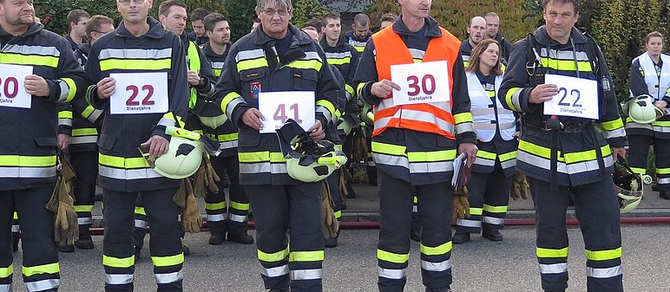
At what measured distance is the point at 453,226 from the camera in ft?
29.7

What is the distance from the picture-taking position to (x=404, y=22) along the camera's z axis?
20.3 ft

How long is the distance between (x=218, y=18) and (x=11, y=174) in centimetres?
330

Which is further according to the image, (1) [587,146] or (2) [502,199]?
(2) [502,199]

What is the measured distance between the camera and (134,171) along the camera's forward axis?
19.9ft

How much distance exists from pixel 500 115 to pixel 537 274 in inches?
75.4

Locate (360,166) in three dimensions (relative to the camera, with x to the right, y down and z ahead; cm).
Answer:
(30, 25, 1144)

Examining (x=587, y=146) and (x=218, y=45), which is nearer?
(x=587, y=146)

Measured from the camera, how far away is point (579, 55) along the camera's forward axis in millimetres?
6047

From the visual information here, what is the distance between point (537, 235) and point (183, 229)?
2909 mm

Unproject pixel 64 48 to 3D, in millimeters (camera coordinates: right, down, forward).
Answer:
(-1699, -611, 6182)

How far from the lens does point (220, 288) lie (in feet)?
22.7

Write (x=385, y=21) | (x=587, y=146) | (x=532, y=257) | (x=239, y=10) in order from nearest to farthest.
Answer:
1. (x=587, y=146)
2. (x=532, y=257)
3. (x=385, y=21)
4. (x=239, y=10)

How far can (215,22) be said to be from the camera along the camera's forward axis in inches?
347

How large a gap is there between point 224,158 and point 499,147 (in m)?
2.48

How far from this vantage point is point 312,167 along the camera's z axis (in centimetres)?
602

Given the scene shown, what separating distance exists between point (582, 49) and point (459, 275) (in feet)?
6.79

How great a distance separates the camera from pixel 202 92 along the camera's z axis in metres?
7.84

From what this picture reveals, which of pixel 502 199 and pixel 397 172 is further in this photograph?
pixel 502 199

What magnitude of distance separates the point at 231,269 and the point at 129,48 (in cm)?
220

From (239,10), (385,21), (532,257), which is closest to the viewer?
(532,257)

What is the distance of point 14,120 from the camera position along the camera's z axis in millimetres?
5988

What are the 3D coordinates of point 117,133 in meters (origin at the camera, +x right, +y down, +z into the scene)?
(-1.35, -0.08, 6.07)
